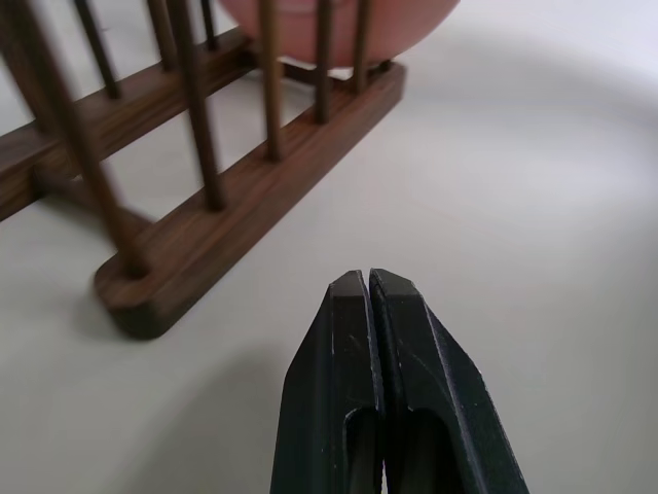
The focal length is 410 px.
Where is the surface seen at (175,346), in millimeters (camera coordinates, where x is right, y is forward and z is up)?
(-50, 132, -32)

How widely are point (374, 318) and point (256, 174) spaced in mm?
102

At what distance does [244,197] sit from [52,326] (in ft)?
0.25

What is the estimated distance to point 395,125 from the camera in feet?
0.77

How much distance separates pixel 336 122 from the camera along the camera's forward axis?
192 millimetres

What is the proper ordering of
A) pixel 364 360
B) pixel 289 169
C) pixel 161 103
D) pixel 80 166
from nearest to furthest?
1. pixel 364 360
2. pixel 80 166
3. pixel 289 169
4. pixel 161 103

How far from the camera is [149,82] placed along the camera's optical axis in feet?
0.69

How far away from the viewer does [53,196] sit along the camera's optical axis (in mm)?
174

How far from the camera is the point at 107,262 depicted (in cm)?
12.5

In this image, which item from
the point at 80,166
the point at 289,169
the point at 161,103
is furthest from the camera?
the point at 161,103

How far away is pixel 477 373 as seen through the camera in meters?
0.07

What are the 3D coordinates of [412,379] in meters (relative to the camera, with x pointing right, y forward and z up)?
(0.013, 0.062, -0.020)

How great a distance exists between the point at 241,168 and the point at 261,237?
0.095ft

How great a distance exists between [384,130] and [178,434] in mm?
185

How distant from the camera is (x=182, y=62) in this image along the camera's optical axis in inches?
4.32

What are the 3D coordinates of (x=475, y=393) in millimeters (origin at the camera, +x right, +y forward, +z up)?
(23, 63, -23)

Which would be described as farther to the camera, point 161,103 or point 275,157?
point 161,103

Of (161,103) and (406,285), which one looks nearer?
(406,285)

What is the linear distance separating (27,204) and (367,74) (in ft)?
0.58

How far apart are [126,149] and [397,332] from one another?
185 millimetres

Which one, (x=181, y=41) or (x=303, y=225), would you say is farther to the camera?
(x=303, y=225)

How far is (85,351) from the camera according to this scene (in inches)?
5.03

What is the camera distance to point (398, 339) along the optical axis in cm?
6.8
